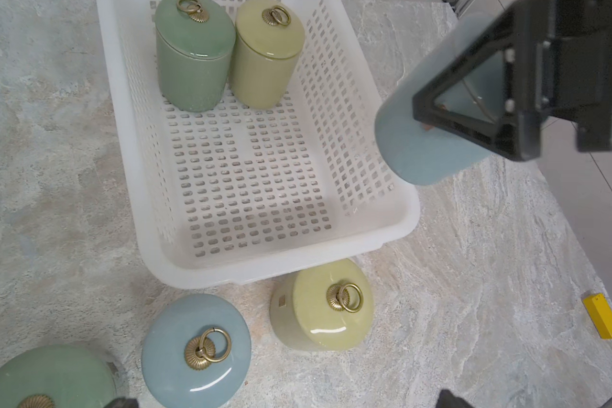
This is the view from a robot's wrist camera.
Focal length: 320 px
Which is nearer to bumping into the bottom border of the picture: the blue canister at (195, 360) or the green canister at (195, 31)?
the blue canister
Is it true that the green canister at (195, 31) is anywhere but the left half of the image?
no
